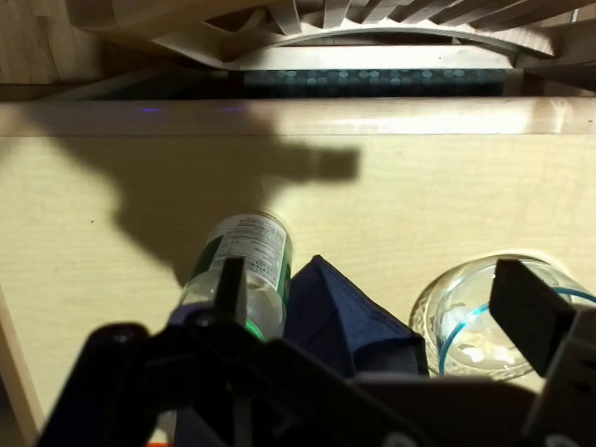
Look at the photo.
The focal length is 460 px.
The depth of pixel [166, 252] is 44.2 cm.
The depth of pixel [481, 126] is 38.4 cm.
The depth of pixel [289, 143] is 39.3 cm.
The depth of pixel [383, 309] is 45.7 cm.
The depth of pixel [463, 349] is 47.3 cm.
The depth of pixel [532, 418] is 7.6 cm.
